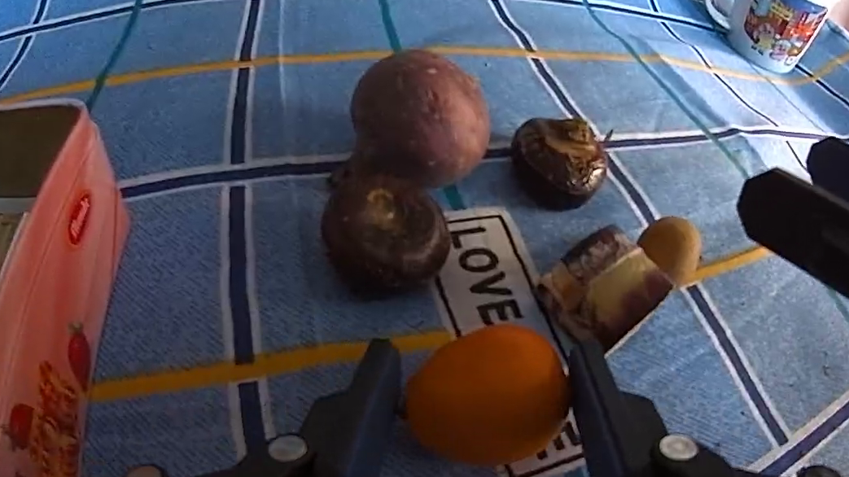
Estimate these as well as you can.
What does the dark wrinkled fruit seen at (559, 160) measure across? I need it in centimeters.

3.7 cm

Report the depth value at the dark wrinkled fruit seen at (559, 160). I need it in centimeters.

18.1 cm

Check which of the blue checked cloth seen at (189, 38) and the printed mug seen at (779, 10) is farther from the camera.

the printed mug

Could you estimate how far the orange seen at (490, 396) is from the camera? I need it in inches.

4.1 in

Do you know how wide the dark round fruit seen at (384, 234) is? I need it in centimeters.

3.8 cm

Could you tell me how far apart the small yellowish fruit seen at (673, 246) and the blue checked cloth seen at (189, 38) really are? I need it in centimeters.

25.2 cm

